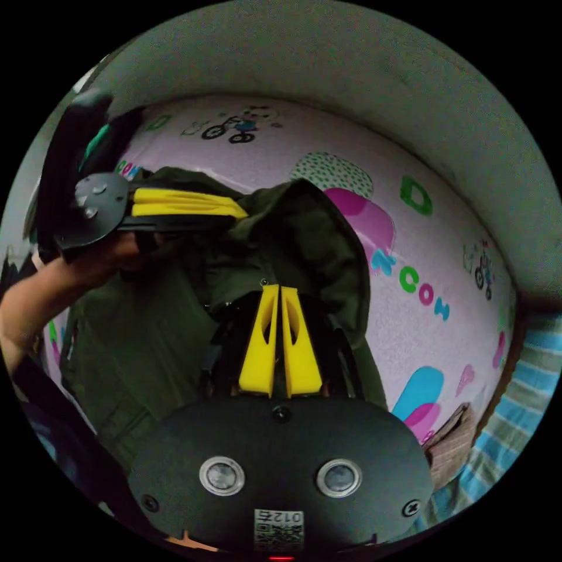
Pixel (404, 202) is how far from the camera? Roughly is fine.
0.18 m.
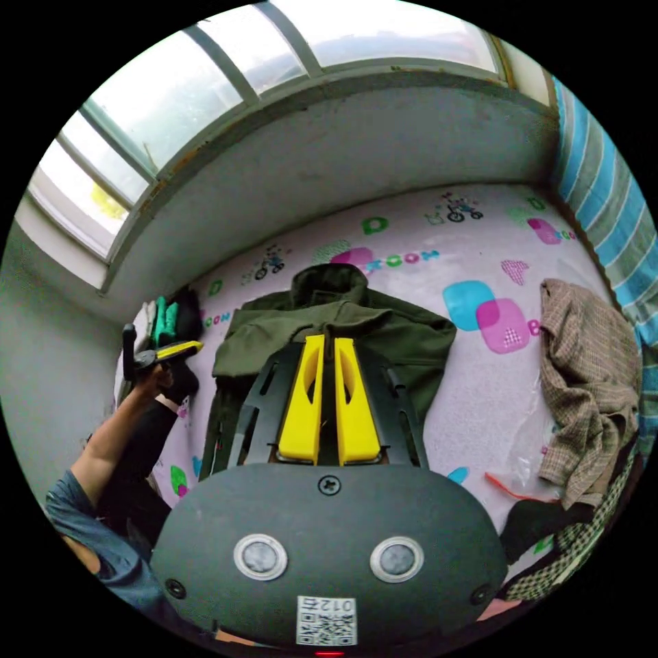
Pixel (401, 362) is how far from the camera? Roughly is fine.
0.28 m.
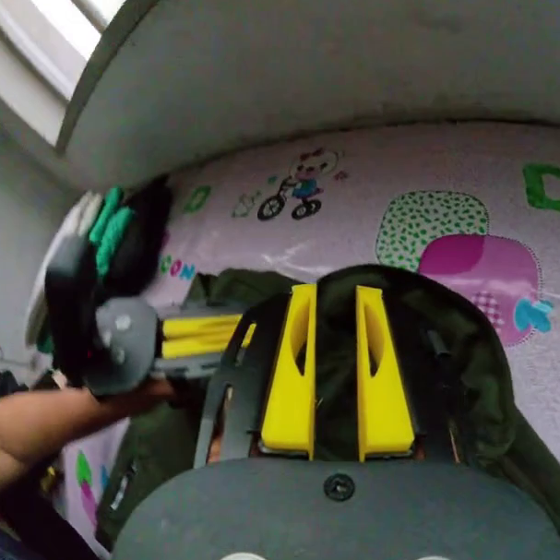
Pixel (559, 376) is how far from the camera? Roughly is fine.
0.10 m.
